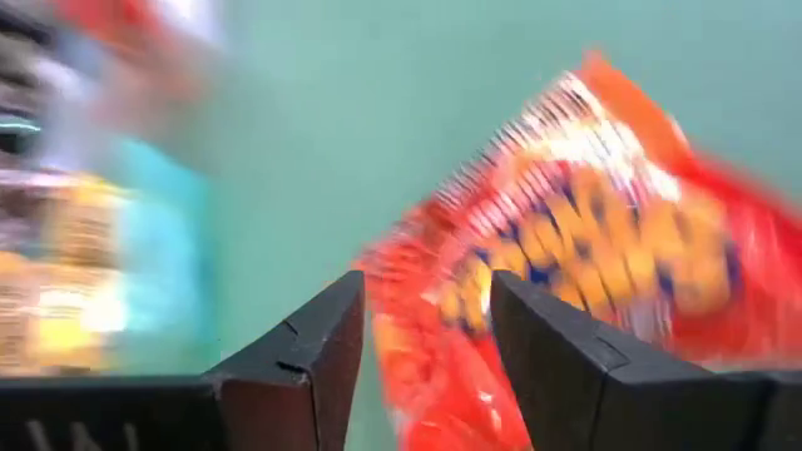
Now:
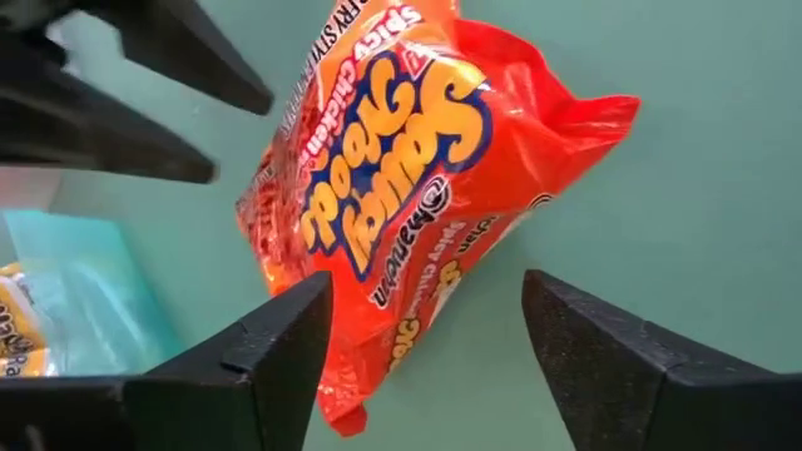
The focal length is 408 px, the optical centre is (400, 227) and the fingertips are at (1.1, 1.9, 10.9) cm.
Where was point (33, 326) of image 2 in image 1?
[114, 247]
